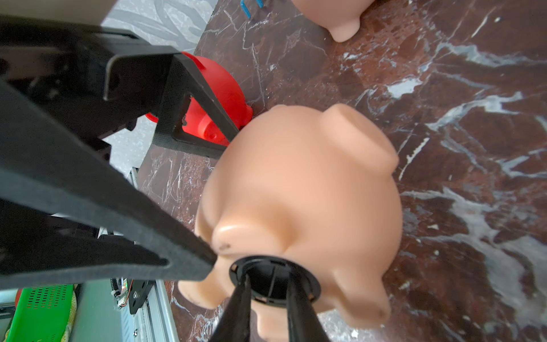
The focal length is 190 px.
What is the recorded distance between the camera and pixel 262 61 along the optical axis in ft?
0.960

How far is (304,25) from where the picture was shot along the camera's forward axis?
25.1 centimetres

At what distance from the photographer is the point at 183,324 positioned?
24.2cm

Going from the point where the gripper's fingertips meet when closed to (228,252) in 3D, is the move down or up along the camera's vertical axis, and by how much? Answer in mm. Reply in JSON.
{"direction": "up", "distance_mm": 21}

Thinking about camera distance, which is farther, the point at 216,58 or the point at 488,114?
the point at 216,58

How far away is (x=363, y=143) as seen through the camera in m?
0.074

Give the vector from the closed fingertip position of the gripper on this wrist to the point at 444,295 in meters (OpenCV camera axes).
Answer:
(0.098, 0.013, 0.011)

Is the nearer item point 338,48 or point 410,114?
point 410,114

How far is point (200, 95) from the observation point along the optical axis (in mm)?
134

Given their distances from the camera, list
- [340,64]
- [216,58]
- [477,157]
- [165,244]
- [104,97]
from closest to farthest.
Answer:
[165,244]
[104,97]
[477,157]
[340,64]
[216,58]

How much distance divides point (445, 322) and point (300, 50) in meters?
0.265

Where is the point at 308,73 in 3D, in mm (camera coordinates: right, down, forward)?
(48, -106, 222)

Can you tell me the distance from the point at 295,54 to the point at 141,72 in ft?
0.649

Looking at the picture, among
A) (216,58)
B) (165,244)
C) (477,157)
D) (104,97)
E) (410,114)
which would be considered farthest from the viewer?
(216,58)

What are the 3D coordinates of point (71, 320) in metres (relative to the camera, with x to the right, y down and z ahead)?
(-0.532, 0.374, 0.520)

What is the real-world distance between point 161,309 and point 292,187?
1.057ft

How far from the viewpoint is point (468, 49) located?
0.428 feet

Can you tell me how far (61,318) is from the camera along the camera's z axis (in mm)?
503

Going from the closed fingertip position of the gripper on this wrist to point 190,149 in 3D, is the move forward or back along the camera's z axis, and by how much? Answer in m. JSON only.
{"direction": "forward", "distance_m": 0.060}

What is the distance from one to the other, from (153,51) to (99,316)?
1.878 feet

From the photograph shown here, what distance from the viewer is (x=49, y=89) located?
0.082 m

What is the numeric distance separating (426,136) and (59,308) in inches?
33.31

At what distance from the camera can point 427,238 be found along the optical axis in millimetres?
117

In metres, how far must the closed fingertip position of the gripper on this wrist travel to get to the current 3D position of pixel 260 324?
0.024

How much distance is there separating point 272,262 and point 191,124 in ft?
0.595

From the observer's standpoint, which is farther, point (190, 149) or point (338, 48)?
point (338, 48)

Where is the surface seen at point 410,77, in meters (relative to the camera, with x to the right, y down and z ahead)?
(0.112, -0.069, 0.149)
